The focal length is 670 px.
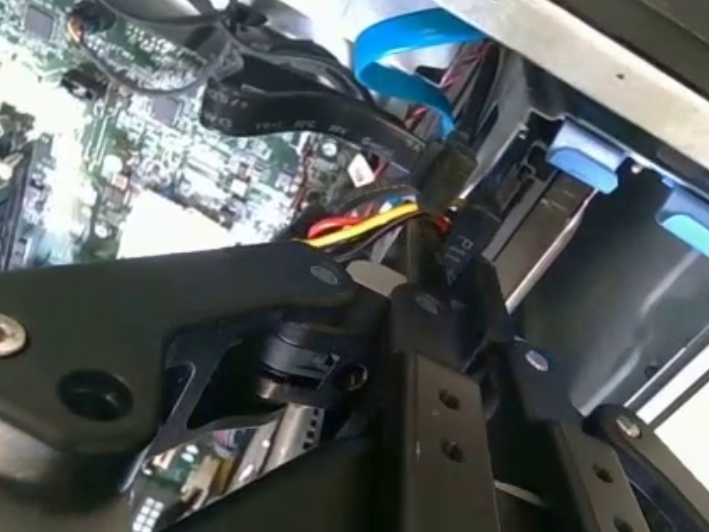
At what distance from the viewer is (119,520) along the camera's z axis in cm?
7.0

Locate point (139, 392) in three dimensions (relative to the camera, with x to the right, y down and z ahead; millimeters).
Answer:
(-23, 13, 73)

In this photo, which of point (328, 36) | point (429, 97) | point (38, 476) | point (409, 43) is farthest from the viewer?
point (328, 36)

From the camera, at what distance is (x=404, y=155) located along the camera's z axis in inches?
5.25

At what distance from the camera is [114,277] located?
0.087 meters

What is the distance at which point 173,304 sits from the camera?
8.8cm

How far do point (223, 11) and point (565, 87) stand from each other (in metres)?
0.173

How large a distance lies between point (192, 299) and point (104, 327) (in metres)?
0.014

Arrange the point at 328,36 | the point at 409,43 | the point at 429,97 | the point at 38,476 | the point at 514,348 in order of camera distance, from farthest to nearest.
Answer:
1. the point at 328,36
2. the point at 429,97
3. the point at 409,43
4. the point at 514,348
5. the point at 38,476

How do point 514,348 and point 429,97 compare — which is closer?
point 514,348

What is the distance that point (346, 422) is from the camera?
107 mm

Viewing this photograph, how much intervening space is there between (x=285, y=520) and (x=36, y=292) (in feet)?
0.125

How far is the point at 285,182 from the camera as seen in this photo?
319mm

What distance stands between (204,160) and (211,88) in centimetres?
22.0

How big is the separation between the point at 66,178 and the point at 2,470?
0.299 m

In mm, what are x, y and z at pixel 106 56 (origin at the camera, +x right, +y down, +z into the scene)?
(-107, -90, 304)

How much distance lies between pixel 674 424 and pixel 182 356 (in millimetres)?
374

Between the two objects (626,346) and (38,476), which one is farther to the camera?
(626,346)

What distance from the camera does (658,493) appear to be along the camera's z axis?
9.9 centimetres

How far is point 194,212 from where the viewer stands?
1.093 ft

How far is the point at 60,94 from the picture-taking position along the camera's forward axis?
0.316m

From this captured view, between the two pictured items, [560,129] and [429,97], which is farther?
[429,97]

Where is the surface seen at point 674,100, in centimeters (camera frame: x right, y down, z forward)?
(6.2, -3.2, 12.5)
